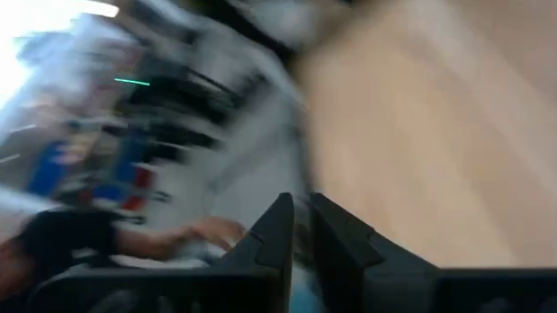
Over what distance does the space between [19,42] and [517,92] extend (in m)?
2.827

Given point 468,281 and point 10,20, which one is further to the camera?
point 10,20

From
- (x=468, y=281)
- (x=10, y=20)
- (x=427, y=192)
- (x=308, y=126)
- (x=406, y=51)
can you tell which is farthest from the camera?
(x=10, y=20)

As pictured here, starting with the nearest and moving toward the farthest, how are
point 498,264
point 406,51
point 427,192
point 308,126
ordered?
point 498,264, point 427,192, point 406,51, point 308,126

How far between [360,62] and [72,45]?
243.7cm

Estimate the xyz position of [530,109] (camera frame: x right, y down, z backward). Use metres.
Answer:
(0.239, -0.045, -0.275)

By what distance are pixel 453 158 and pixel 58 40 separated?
2.675m

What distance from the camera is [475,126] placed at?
1.004 ft

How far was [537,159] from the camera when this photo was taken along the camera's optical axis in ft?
0.833

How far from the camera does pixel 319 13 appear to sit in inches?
25.02

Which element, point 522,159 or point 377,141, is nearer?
point 522,159

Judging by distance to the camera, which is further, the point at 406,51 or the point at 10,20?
the point at 10,20

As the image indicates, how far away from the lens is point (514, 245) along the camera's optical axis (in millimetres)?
240

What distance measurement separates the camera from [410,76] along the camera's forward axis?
15.79 inches

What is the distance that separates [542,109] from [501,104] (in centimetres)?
3.3

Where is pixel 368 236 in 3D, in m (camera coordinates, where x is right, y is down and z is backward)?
(0.022, 0.019, -0.070)

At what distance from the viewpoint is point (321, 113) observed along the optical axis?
513 millimetres

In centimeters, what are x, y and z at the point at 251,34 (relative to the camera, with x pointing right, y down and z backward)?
(-5.8, -26.2, -62.3)

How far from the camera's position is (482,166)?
0.284 meters

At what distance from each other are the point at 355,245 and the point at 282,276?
19 millimetres

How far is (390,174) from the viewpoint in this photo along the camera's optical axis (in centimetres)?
35.7

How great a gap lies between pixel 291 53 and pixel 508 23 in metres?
0.414

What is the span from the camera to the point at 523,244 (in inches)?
9.32
